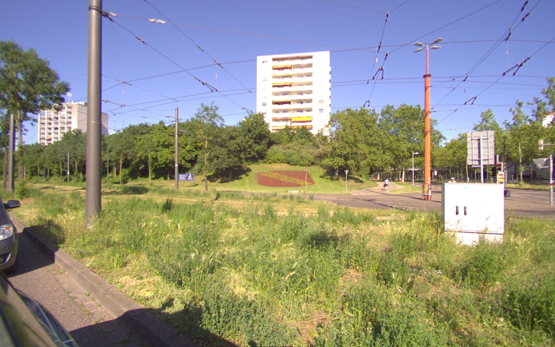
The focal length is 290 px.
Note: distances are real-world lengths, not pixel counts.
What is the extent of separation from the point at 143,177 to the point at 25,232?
62.7m

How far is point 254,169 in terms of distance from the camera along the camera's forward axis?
2064 inches

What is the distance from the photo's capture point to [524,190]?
38107mm

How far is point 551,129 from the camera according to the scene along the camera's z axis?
122 feet

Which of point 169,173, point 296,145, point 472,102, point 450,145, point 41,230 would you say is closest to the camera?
point 41,230

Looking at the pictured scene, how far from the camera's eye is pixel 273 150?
180ft

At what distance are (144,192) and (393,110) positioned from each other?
219 feet

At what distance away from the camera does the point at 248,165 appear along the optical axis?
5425 centimetres

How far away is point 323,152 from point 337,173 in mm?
7459

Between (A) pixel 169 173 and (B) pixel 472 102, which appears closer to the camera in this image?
(B) pixel 472 102

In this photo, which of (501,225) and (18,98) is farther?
(18,98)

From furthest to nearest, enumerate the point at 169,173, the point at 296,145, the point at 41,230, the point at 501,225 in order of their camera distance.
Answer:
the point at 169,173
the point at 296,145
the point at 41,230
the point at 501,225

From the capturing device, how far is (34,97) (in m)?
15.5

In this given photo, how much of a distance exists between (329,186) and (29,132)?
3639cm

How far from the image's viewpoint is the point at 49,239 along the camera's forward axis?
20.9 feet

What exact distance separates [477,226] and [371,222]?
3.29m

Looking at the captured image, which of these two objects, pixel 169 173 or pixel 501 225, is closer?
pixel 501 225

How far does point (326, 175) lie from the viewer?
49807 millimetres

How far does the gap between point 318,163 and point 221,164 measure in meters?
19.5

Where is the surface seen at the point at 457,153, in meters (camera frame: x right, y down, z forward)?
(42.12, -4.31, 65.88)

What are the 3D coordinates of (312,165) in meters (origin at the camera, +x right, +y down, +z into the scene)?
(7.44, -1.36, 54.56)

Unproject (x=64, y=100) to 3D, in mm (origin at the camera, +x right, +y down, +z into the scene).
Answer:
(-11579, -3875, 16026)

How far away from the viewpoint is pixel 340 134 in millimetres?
44801
